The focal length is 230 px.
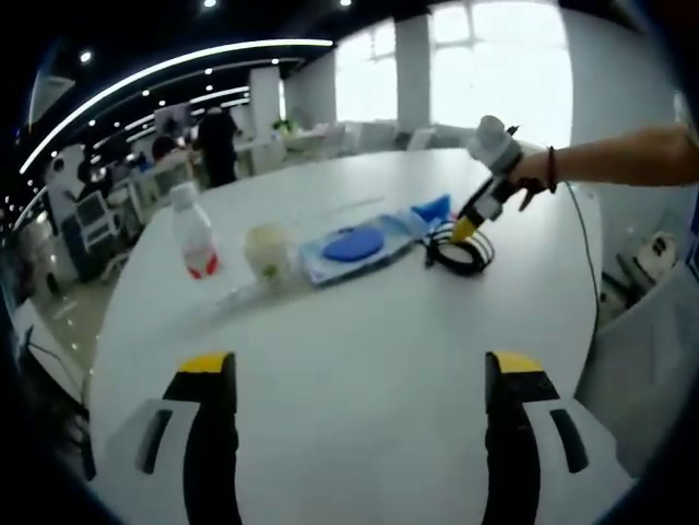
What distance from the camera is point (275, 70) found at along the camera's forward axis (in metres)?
3.972

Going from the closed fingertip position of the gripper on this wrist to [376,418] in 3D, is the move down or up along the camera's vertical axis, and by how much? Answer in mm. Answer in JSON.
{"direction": "down", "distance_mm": 94}

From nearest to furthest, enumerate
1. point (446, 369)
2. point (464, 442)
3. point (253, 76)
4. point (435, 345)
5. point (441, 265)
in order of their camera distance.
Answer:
point (464, 442)
point (446, 369)
point (435, 345)
point (441, 265)
point (253, 76)

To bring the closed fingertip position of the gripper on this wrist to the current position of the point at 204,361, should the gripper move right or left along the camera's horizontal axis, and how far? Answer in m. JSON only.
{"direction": "left", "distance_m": 0.065}

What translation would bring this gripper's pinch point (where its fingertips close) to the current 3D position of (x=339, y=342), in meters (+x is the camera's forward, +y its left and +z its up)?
(0.119, 0.019, -0.045)

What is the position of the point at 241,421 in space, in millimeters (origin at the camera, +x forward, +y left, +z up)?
(157, 111, -157)

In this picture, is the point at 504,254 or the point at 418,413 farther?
the point at 504,254

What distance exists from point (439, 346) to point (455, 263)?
0.150 metres

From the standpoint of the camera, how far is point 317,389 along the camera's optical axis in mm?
195

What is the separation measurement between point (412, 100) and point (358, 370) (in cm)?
327.4

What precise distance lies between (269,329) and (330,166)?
2.828ft

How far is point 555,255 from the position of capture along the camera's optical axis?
363 mm

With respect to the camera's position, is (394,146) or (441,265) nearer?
(441,265)

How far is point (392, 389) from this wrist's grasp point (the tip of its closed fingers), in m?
0.109

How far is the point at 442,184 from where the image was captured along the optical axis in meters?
0.722

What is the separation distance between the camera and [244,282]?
1.086ft

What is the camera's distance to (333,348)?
9.35 inches

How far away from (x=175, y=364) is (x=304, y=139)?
3.516 m

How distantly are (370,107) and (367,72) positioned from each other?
2.155 ft

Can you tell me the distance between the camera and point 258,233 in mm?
305

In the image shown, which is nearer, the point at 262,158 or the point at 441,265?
the point at 441,265

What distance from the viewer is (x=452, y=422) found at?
157 millimetres

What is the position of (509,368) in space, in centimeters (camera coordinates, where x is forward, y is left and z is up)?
(7.8, -6.7, -4.9)

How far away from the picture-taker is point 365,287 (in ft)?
1.047

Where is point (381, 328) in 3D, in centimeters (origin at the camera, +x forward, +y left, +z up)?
(25.9, -2.6, -8.4)

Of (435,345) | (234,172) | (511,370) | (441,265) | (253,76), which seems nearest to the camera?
(511,370)

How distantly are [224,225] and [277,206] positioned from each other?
156 mm
